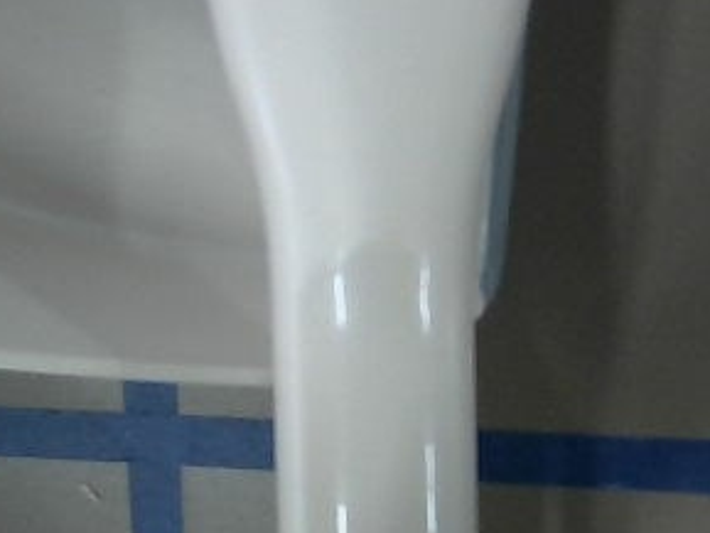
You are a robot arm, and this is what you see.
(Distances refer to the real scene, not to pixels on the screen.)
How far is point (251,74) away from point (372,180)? Around 0.018 meters.
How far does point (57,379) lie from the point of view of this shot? Around 0.197 meters.
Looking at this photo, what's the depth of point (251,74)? Around 0.129 meters.
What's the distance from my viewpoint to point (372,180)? Around 0.128 meters.
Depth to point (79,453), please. Around 0.200 meters.
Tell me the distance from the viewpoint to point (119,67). Around 0.180 meters.
